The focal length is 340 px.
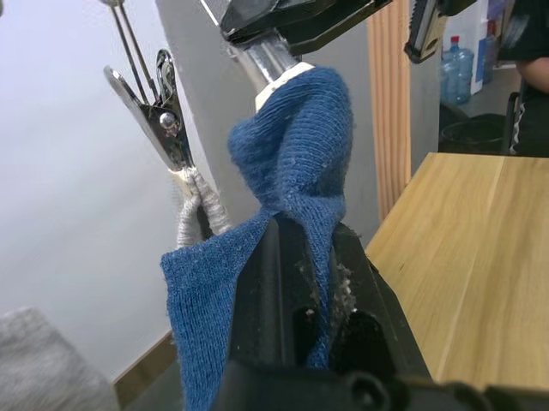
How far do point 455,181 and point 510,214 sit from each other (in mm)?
92

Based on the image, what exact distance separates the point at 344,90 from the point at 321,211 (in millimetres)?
36

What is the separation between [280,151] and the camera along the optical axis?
9.5cm

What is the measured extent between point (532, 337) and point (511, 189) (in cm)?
21.7

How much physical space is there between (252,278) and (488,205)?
398 millimetres

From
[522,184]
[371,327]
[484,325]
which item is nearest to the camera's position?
[371,327]

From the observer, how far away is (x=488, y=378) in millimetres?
223

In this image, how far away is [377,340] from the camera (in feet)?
0.198

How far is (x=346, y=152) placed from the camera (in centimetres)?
9.3

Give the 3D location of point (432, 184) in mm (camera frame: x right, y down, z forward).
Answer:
(211, -32, 446)

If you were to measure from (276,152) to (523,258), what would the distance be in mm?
310

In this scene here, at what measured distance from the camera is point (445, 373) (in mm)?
233

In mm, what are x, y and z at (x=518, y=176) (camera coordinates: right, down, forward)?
(305, -40, 419)

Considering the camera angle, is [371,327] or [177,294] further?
[177,294]

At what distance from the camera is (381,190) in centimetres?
55.1

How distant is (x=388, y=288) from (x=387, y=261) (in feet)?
0.942

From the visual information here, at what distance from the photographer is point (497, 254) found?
12.31 inches

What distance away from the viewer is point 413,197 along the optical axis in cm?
43.0

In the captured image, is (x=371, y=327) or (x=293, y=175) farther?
(x=293, y=175)

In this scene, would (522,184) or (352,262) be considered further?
(522,184)

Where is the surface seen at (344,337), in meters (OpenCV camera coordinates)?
(0.014, 0.024, 0.064)

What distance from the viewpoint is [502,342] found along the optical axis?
0.796 feet

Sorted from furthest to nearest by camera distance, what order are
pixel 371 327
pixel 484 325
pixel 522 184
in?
pixel 522 184
pixel 484 325
pixel 371 327
